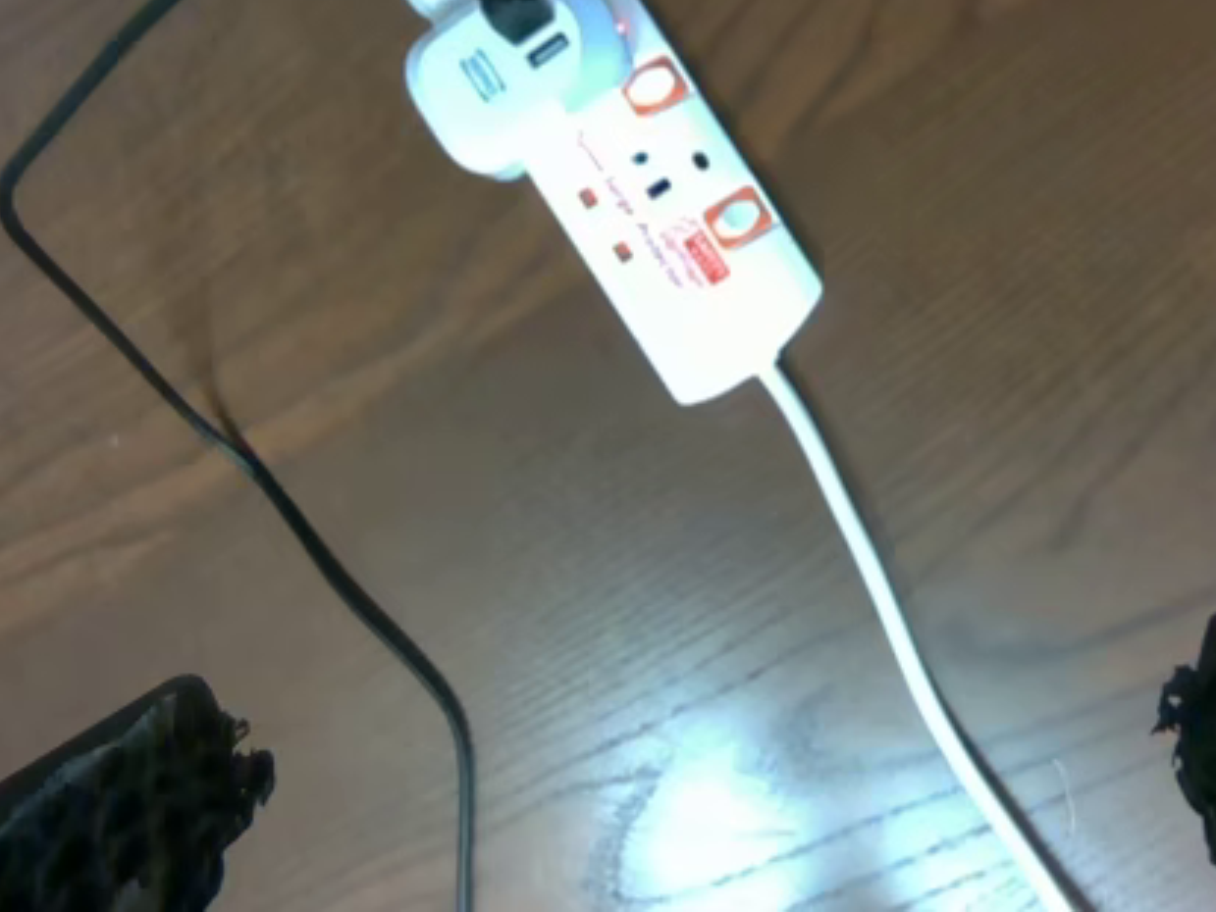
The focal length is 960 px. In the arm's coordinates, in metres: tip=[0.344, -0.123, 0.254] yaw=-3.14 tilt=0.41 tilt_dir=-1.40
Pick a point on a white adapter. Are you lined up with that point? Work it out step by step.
White adapter: pixel (569, 107)
Where the gripper would land: (729, 455)
Offset right in the image ≈ -0.051 m
Offset up in the image ≈ 0.115 m
Image right, in the arm's axes = (cos(yaw), sin(yaw)) = (cos(-3.14), sin(-3.14)) = (-1.000, -0.002)
Image up, in the arm's axes = (-sin(yaw), cos(yaw)) = (0.002, -1.000)
Move = offset right * image right + offset up * image up = -0.051 * (-1.000, -0.002) + 0.115 * (0.002, -1.000) = (0.051, -0.115) m
Target = tip + move = (0.344, -0.123) + (0.051, -0.115) = (0.395, -0.238) m
Length of the move = sqrt(0.051^2 + (-0.115)^2) = 0.126 m
Lined up (within 0.02 m)? 0.126 >= 0.02, so no
